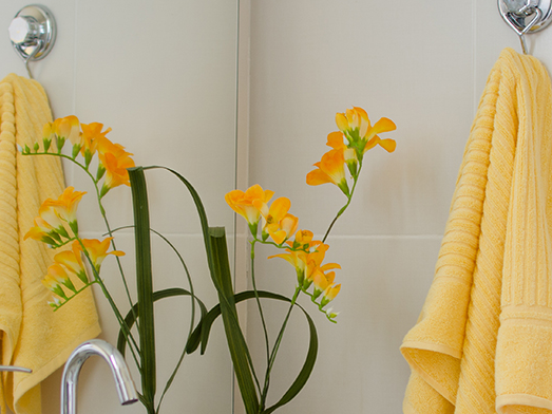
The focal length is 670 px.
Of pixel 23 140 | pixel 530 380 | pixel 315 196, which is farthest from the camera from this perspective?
pixel 315 196

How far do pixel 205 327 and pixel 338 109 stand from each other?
41 cm

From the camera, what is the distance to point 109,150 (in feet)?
3.30

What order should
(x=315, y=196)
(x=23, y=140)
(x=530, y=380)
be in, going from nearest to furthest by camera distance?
(x=530, y=380)
(x=23, y=140)
(x=315, y=196)

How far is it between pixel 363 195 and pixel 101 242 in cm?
40

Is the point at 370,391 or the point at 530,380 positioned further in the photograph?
the point at 370,391

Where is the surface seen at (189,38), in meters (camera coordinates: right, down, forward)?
(-0.15, -0.29, 1.17)

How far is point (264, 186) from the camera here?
3.99ft

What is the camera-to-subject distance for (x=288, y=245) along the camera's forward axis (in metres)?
1.05

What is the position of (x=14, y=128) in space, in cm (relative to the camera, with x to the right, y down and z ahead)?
(-36, -11, 93)

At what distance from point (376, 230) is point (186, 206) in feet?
1.07

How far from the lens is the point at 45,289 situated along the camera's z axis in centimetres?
92

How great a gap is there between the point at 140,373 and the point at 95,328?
10 centimetres

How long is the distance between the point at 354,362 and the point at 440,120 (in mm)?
394

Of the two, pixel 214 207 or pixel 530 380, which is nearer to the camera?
pixel 530 380

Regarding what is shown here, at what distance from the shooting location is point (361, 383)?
102cm

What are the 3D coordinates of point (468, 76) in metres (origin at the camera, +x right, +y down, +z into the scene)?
(0.27, -0.18, 0.93)

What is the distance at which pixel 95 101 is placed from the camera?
1017 mm

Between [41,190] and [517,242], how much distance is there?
0.63 m

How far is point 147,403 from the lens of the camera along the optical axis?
103cm

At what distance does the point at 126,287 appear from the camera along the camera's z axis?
1.02 meters

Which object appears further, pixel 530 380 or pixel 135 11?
pixel 135 11

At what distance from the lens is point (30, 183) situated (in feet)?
3.06
